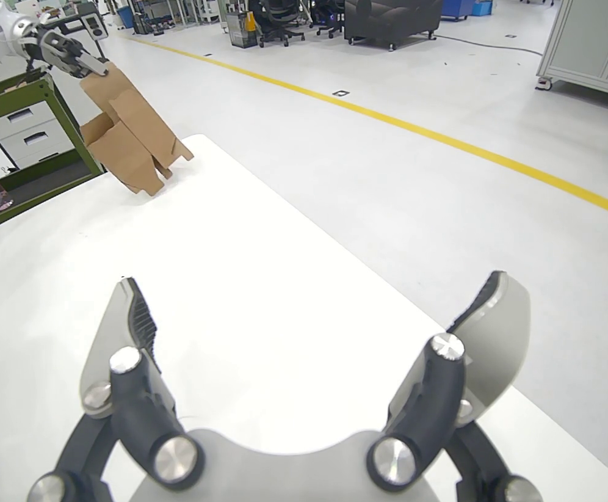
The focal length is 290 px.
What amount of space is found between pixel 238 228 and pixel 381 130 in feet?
5.834

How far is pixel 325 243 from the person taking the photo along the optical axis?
46.4 centimetres

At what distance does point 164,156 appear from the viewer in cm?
59.4

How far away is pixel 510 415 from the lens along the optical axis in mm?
274

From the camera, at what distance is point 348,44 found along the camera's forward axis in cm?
342.1

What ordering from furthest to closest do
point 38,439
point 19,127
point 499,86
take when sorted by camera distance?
point 499,86, point 19,127, point 38,439

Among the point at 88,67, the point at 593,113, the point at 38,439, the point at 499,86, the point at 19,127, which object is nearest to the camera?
the point at 38,439

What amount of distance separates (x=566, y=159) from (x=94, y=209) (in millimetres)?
2237

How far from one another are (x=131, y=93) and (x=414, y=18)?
10.759 feet

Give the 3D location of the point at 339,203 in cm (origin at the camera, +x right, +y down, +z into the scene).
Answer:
(18.3, -24.9, 150.6)

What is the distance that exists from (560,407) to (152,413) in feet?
3.765

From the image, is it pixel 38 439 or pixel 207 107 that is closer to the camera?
pixel 38 439

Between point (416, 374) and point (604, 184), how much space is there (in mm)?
2087

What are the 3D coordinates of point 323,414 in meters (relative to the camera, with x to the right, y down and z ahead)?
(0.020, 0.173, 0.300)

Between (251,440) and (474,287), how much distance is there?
3.530 feet

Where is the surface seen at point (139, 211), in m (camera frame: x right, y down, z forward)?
(-0.328, -0.080, 0.572)

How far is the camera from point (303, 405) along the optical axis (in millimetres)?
309

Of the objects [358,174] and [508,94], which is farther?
[508,94]

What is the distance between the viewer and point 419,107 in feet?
7.044

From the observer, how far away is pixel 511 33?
3.220 meters

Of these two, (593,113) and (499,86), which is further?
(499,86)

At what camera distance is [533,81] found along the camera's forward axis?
2323 millimetres

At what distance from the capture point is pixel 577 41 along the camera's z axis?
173.1cm
